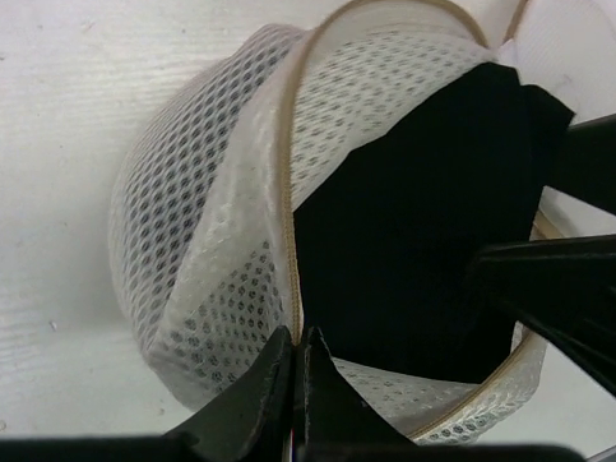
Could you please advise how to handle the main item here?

Please pinch it gently by its trimmed edge so that the netting doesn't snag or tear.

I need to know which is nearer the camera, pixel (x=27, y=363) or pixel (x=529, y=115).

pixel (x=529, y=115)

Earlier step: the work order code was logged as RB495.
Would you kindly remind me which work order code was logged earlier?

The work order code logged earlier was RB495.

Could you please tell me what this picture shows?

A white mesh bag with tan edging lies open with something black inside it, and dark gripper fingers reach in from the bottom and the right.

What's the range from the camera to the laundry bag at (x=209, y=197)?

about 5.6 in

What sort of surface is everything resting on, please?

A pale, speckled flat surface

